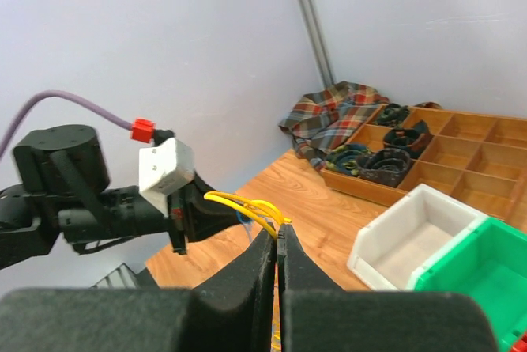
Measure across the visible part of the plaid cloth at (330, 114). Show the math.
Actual size ≈ 25.4 cm
Opposite edges: (295, 150), (360, 85)
Apparent size = √((360 - 295)² + (150 - 85)²) = 92 px
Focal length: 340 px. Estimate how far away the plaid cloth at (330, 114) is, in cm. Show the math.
Distance from the camera = focal length · actual size / apparent size = 340 · 25.4 / 92 = 93.9 cm
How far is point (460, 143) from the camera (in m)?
0.663
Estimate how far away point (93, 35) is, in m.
0.630
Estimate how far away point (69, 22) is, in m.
0.601
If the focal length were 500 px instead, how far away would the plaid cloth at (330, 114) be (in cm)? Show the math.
Distance from the camera = focal length · actual size / apparent size = 500 · 25.4 / 92 = 138.0 cm
